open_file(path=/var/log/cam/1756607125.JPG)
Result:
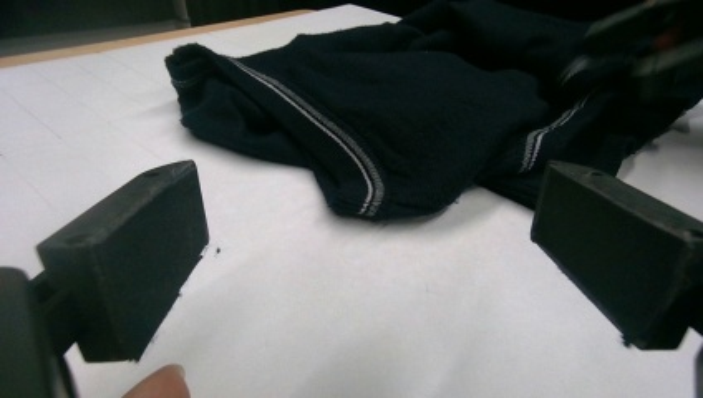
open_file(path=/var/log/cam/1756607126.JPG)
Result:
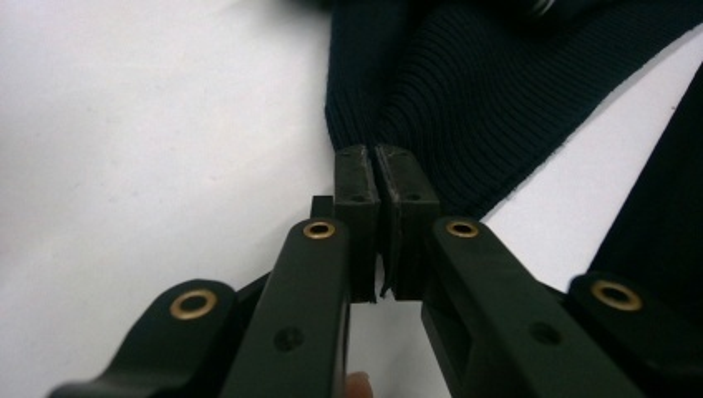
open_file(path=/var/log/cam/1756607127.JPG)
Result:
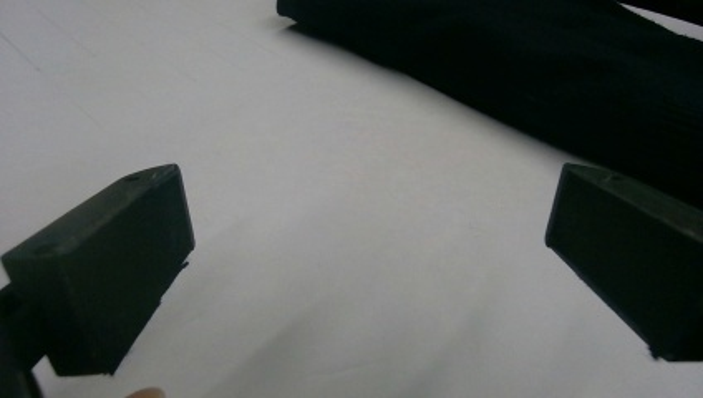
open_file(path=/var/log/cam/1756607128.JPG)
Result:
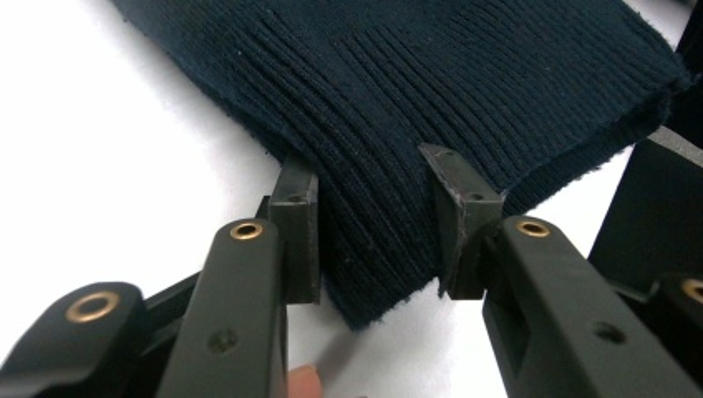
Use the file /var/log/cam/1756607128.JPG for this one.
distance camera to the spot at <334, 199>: 9.4 cm
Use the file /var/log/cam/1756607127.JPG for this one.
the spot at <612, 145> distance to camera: 19.2 cm
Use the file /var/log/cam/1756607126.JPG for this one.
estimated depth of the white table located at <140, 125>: 13.7 cm
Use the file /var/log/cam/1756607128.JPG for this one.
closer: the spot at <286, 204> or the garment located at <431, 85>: The spot at <286, 204>
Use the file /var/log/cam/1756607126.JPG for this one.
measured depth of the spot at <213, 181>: 12.5 cm
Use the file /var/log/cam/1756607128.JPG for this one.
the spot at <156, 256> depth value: 10.0 cm
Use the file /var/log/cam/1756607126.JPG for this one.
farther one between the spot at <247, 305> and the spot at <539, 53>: The spot at <539, 53>
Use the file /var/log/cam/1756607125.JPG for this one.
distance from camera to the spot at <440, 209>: 19.7 cm
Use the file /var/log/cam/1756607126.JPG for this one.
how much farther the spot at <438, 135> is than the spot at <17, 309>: 4.4 cm
